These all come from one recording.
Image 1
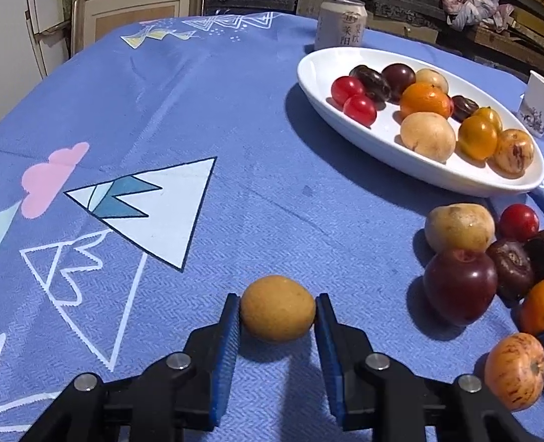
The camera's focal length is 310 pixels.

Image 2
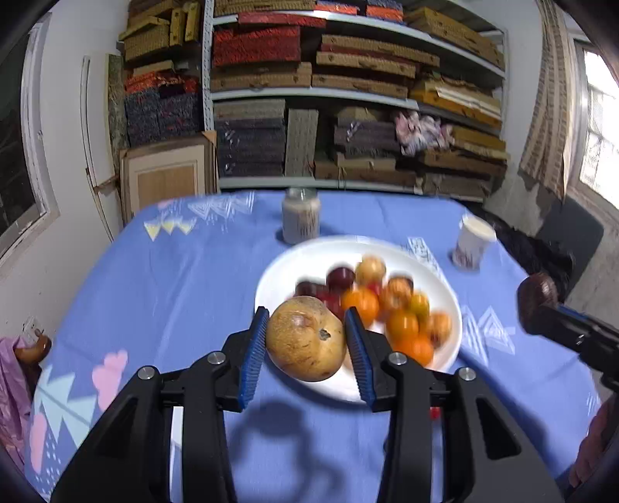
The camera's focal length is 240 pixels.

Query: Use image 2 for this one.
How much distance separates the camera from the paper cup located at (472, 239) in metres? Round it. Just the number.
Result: 0.33
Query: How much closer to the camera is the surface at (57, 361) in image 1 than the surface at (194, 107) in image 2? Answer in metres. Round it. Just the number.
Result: 0.94
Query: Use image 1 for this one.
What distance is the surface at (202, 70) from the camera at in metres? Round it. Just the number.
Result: 0.32
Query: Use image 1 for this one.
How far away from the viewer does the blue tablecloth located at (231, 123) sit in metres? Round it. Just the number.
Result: 0.24
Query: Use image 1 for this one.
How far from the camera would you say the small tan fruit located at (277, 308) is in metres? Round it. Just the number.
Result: 0.11
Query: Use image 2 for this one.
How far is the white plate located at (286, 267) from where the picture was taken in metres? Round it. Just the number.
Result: 0.32
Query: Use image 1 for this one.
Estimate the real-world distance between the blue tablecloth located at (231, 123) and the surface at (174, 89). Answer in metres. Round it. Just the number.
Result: 0.09
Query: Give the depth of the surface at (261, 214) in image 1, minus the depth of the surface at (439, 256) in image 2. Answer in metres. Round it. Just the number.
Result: -0.22
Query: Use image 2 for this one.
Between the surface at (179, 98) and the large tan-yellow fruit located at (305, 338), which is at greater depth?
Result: surface at (179, 98)
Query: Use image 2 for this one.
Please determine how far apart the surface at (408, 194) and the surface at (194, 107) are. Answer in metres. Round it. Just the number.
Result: 1.38
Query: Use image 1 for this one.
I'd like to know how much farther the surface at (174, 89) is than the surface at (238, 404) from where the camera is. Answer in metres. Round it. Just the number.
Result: 0.17
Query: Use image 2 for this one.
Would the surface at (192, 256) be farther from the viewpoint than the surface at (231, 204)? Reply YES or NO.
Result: NO
